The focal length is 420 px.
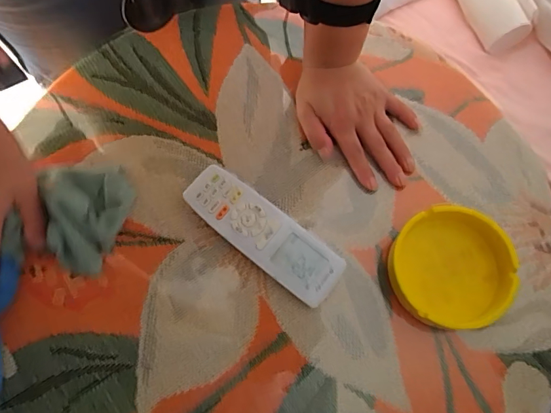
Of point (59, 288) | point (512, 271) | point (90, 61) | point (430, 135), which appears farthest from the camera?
point (90, 61)

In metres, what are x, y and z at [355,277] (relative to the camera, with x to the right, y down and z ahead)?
(0.074, 0.066, 0.384)

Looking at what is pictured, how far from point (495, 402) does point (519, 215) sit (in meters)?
0.173

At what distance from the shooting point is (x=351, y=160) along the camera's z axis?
0.414 meters

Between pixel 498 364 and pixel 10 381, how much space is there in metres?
0.417

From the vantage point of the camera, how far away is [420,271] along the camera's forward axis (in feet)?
1.232

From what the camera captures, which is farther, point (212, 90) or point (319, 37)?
point (212, 90)

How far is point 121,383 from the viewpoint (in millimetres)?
362

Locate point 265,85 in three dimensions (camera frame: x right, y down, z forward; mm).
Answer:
(-10, -133, 459)

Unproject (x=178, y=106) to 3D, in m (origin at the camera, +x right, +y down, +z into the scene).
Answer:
(-0.103, -0.107, 0.453)

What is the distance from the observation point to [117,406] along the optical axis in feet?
1.170

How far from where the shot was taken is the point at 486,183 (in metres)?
0.412

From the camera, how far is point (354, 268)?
38.7cm

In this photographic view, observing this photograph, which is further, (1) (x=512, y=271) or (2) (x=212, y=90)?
(2) (x=212, y=90)

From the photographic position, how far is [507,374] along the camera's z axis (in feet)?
1.155

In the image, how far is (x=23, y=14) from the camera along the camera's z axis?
47.3cm

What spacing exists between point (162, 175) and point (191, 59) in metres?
0.143

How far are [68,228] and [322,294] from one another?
0.235 meters

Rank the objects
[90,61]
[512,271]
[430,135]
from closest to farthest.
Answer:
1. [512,271]
2. [430,135]
3. [90,61]

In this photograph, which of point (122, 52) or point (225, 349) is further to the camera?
point (122, 52)

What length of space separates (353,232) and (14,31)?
0.436m

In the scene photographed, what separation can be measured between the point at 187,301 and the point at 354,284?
6.04 inches

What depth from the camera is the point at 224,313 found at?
0.379m
